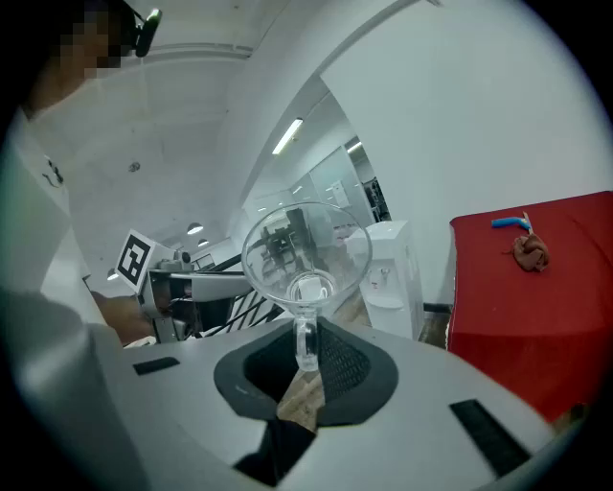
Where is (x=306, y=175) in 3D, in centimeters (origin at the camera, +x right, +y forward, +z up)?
(-3.7, 383.7, 197.5)

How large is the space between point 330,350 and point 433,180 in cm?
101.2

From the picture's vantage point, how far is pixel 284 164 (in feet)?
12.977

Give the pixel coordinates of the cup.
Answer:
(304, 250)

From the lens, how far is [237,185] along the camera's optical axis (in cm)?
260.5

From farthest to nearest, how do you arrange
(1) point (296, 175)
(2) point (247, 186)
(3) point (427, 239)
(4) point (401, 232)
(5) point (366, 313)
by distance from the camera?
(1) point (296, 175) > (2) point (247, 186) > (5) point (366, 313) > (3) point (427, 239) > (4) point (401, 232)

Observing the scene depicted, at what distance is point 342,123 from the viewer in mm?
2542

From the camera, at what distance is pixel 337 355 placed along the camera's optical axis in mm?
76

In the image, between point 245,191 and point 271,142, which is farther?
point 245,191

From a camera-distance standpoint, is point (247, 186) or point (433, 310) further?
point (247, 186)

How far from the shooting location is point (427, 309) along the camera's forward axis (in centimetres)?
91.5

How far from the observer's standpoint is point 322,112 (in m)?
2.450

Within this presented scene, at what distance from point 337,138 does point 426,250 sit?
3.143 metres

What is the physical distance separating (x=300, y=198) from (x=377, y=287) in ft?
13.288

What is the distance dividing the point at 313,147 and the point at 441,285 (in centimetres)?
374.9

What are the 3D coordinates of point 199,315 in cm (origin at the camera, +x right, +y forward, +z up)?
(-13.8, 14.8, -8.9)

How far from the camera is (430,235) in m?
0.772

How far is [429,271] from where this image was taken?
847mm
